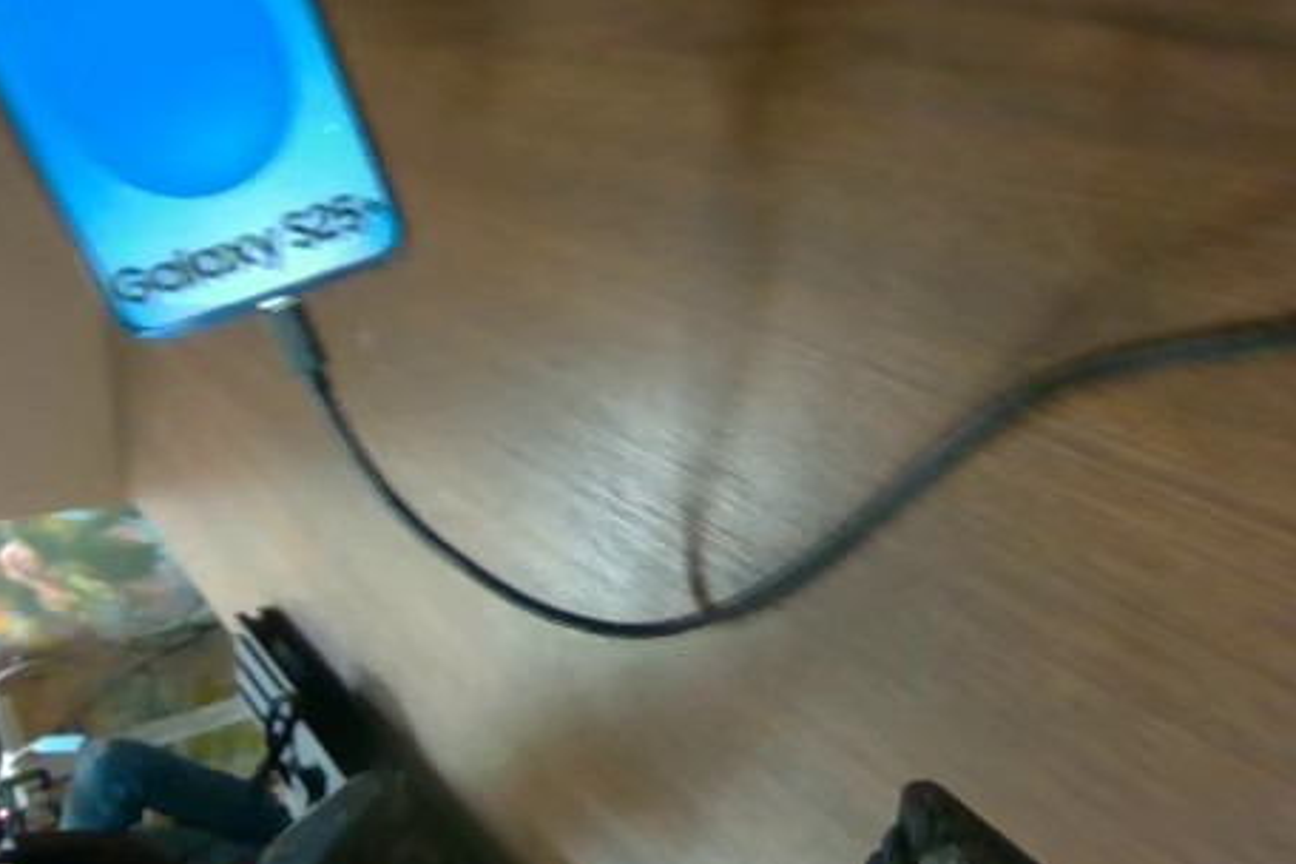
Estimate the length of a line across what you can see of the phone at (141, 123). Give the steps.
True span ≈ 7.3 cm
Endpoints: (34, 166), (332, 47)
Span in the image = sqrt((332 - 34)^2 + (166 - 47)^2) = 321 px
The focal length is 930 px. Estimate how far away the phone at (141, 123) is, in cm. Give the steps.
Distance from the camera = focal length * true span / span in the image = 930 * 7.3 / 321 = 21.1 cm
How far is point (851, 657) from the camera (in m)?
0.230
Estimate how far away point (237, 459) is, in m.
0.559
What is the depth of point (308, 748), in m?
0.455
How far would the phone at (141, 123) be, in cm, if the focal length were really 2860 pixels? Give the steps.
Distance from the camera = focal length * true span / span in the image = 2860 * 7.3 / 321 = 65.0 cm
